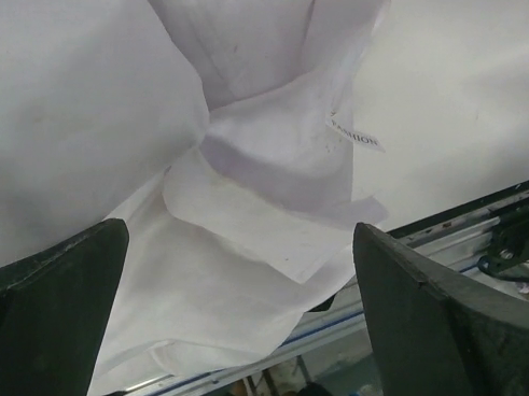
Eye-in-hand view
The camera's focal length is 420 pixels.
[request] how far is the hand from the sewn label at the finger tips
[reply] Roughly 9.0 centimetres
